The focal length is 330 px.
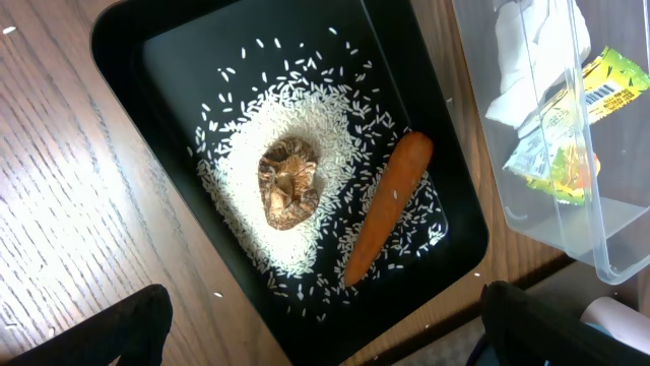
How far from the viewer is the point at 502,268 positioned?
0.34 meters

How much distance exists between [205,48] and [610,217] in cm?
36.7

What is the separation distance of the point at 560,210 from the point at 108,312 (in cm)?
30.2

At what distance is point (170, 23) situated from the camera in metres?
0.20

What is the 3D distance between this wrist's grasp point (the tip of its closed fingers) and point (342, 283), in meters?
0.19

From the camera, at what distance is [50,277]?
216mm

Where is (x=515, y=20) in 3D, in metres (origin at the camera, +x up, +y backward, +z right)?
(0.114, -0.229, 0.132)

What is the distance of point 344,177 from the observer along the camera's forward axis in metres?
0.26

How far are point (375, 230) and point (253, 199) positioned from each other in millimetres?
97

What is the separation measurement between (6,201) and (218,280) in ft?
0.46

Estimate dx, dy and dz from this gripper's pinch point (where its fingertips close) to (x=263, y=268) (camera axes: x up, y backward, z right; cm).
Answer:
(-3.2, -16.1, -4.8)

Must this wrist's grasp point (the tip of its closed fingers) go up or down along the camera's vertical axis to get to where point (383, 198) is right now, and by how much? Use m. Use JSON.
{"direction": "up", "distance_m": 0.022}

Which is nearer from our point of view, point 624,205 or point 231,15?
point 231,15

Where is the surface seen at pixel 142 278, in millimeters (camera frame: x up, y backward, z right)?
(-67, -234, -132)

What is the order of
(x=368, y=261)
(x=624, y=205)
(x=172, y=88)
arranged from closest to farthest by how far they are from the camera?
(x=172, y=88), (x=368, y=261), (x=624, y=205)

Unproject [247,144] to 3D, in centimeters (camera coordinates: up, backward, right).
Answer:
(2.8, -23.5, -5.7)

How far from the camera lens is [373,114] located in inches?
10.34

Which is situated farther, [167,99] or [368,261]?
[368,261]

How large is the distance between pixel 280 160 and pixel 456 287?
0.22 meters

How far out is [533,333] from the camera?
7.4 centimetres

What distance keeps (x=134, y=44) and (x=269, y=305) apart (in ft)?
0.68

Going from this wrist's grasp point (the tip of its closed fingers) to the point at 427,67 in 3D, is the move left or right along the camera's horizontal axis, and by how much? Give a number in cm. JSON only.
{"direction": "right", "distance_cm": 7.2}

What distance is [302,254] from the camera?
264 mm

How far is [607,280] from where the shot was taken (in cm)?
24.9

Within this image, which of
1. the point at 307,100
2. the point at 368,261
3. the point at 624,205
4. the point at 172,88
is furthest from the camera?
the point at 624,205

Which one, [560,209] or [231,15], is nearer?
[231,15]

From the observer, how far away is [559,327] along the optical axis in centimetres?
6.7
